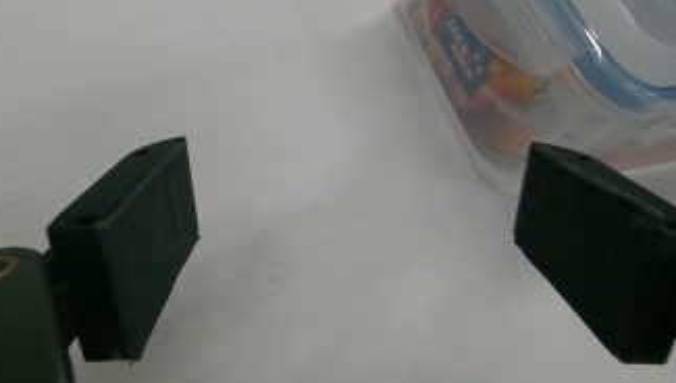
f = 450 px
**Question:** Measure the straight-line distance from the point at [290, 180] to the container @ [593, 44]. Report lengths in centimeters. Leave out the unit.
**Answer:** 10.7

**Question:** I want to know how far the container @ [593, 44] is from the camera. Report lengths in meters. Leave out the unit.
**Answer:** 0.142

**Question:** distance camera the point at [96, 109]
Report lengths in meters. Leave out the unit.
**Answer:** 0.144

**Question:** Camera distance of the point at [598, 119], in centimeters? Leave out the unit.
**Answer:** 15.0

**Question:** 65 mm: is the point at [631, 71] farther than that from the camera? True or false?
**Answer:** True

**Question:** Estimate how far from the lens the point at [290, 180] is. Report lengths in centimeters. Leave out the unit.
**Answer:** 15.6

